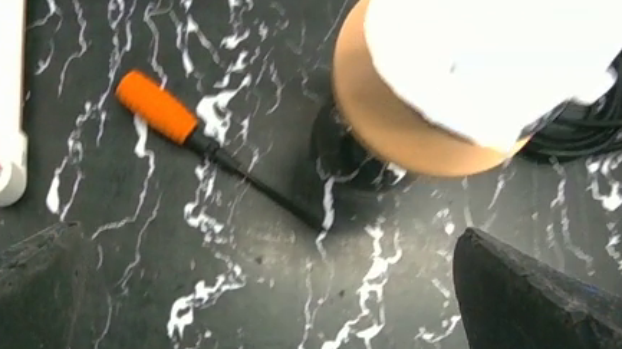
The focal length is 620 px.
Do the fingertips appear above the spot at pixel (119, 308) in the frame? yes
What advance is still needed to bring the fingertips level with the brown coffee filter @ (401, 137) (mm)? roughly 139 millimetres
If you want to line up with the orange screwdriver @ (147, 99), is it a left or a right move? left
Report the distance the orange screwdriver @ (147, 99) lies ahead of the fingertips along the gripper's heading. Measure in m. roughly 0.239 metres
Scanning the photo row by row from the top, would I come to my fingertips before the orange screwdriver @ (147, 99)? no
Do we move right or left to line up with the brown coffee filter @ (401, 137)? right
